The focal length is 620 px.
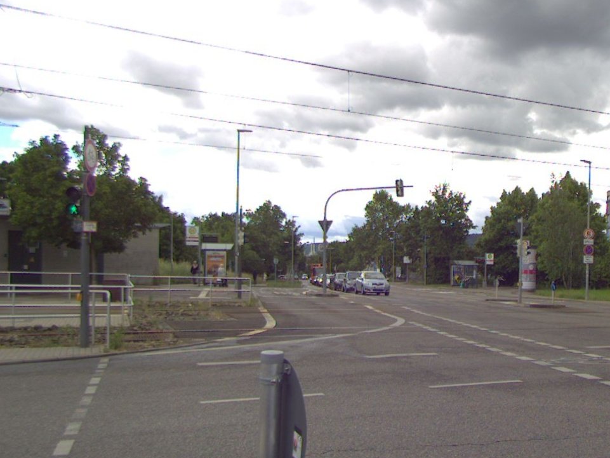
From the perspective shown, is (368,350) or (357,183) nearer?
(368,350)

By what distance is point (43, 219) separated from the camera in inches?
1141

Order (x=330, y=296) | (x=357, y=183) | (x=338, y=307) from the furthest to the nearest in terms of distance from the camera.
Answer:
(x=357, y=183), (x=330, y=296), (x=338, y=307)

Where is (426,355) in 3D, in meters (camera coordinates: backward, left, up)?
(-10.86, -2.17, -2.16)

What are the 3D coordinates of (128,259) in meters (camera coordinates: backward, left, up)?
(-38.25, 10.14, -1.77)

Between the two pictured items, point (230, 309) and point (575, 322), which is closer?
point (575, 322)

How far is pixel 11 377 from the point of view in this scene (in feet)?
28.5

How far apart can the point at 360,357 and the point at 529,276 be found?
48.5 metres

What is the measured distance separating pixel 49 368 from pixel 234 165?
943 inches

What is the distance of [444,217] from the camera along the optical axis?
2685 inches

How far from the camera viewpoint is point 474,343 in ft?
41.4

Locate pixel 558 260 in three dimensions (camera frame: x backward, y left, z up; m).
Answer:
(-51.34, -21.73, -2.55)

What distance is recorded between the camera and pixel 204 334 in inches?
563

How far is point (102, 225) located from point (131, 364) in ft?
78.6

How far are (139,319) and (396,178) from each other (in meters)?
21.5

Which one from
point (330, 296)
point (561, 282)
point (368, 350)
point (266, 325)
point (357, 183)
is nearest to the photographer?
point (368, 350)

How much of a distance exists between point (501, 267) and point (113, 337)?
6514 cm

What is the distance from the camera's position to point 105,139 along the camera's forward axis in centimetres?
3121

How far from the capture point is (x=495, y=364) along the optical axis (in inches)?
382

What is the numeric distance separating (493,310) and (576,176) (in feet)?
153

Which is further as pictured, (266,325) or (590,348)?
(266,325)

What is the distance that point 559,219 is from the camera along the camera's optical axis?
5098cm

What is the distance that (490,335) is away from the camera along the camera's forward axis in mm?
14252
